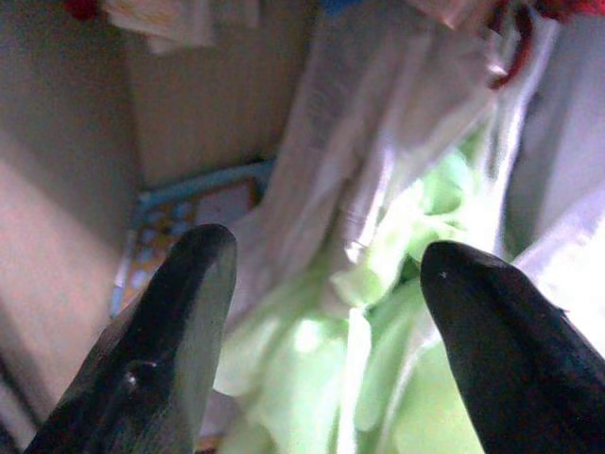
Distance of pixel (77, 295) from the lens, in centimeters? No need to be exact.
42 centimeters
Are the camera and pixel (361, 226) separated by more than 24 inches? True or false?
false
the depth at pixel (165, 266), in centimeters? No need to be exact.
8 centimeters
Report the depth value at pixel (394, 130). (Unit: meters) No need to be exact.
0.25 meters
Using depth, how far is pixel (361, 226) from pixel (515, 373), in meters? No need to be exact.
0.19 meters
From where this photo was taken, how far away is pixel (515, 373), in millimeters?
64 millimeters
